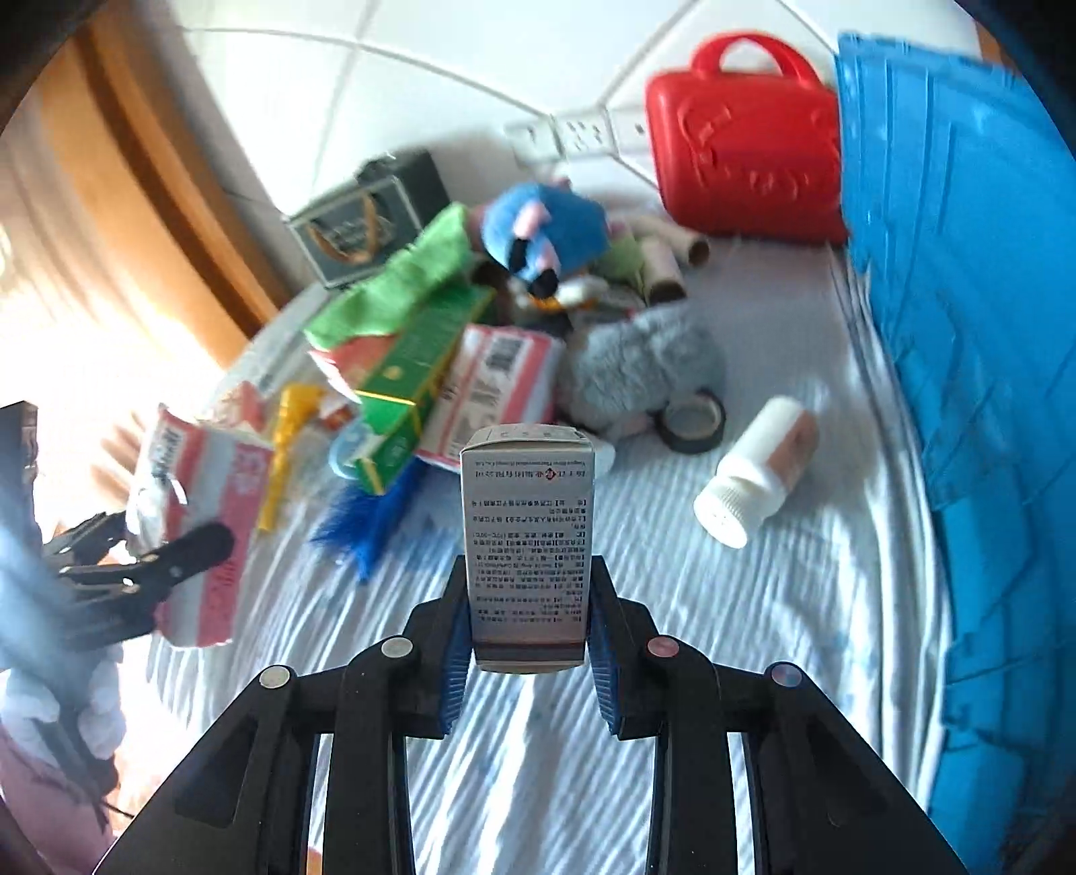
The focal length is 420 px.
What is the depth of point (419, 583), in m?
0.302
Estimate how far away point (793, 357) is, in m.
0.315
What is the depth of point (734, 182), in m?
0.378
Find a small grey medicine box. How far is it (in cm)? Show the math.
Location: (528, 499)
Opposite edges: (465, 548), (591, 548)
Size in the image = 591 - 465 = 126 px
Actual size: about 3.0 cm
Distance from the camera = focal length * actual size / size in the image = 420 * 3.0 / 126 = 10.0 cm
